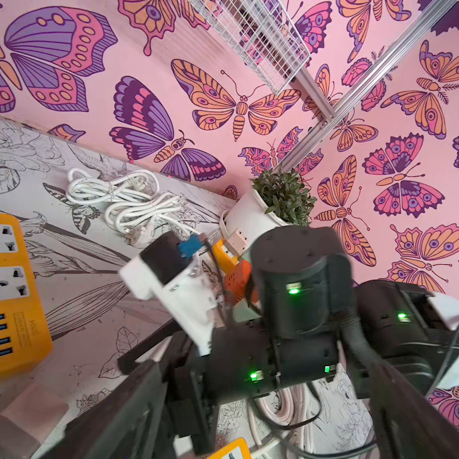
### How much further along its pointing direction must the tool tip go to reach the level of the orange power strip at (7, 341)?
About 4.1in

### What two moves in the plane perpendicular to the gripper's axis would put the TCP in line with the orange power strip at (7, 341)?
9.2in to the left / 4.1in down

